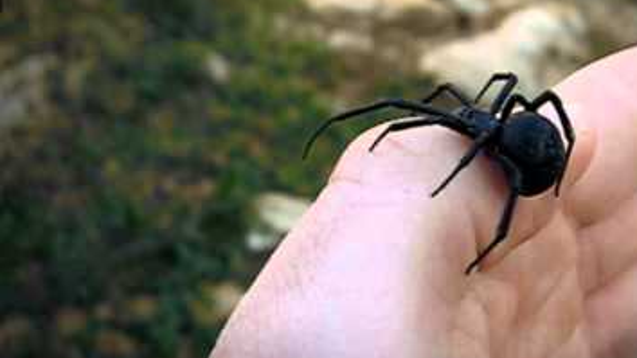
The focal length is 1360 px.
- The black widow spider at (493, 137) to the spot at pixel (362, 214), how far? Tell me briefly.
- They're about 1.2 in apart.
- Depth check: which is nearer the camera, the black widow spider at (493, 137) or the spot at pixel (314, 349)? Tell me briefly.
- Should be the spot at pixel (314, 349).
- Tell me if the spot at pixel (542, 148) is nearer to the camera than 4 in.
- Nope
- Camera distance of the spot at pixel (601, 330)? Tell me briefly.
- Somewhere near 9.4 in.
